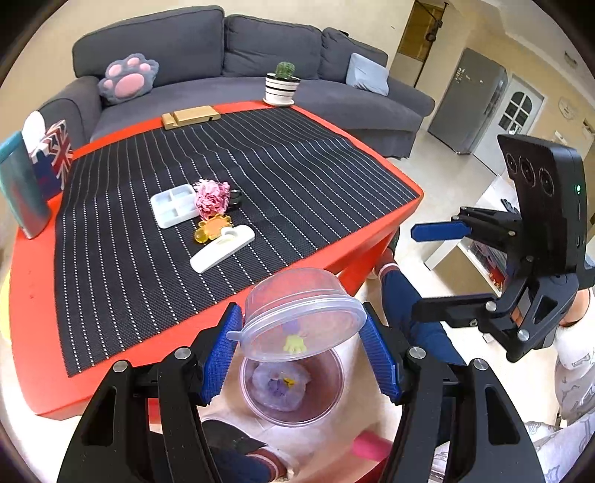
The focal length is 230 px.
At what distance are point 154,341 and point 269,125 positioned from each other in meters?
0.46

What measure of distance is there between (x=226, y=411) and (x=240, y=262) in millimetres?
506

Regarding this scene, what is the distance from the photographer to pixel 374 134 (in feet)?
4.09

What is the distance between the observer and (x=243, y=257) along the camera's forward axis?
228 millimetres

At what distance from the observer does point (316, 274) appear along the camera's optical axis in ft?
0.31

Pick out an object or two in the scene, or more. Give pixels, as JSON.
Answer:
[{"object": "clear lidded plastic container", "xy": [303, 316]}]

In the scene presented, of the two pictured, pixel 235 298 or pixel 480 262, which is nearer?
pixel 235 298

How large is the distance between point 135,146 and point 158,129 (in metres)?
0.08

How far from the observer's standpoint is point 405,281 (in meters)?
0.64

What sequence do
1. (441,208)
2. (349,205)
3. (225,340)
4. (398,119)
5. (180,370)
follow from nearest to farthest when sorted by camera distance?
(180,370)
(225,340)
(349,205)
(398,119)
(441,208)

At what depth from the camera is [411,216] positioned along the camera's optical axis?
46.17 inches

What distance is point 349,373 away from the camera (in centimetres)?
61.6

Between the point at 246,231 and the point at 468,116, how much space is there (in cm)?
369.8

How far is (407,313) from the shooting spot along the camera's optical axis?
52.0 cm

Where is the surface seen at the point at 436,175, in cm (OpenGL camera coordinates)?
(121.2, 67.3, -169.3)

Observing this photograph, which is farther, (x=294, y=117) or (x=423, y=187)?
(x=423, y=187)

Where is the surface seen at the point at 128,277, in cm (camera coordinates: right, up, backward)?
(-17.3, -2.6, -18.2)

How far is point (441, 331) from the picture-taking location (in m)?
0.41
